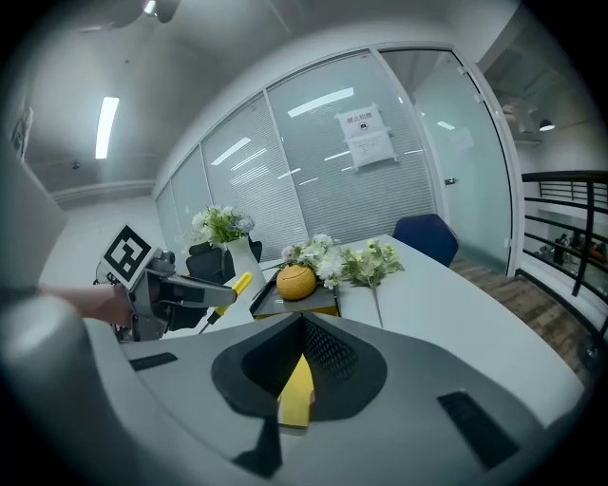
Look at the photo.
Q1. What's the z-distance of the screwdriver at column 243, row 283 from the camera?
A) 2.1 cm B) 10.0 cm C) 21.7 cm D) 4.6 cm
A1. C)

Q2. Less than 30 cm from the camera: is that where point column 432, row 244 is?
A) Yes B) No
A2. B)

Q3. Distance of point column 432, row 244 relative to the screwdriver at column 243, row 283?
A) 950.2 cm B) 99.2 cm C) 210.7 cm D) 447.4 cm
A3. B)

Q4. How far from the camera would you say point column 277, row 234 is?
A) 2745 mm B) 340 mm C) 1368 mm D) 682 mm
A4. C)

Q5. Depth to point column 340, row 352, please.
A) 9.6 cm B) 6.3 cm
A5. B)

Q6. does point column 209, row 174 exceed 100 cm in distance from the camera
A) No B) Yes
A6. B)

